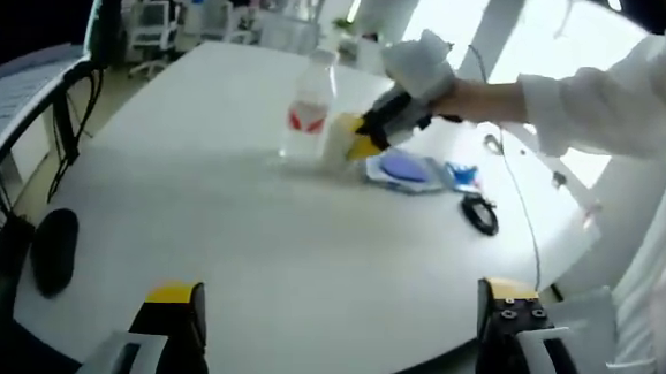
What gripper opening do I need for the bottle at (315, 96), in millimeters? 50 mm
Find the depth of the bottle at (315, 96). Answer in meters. 0.295 m
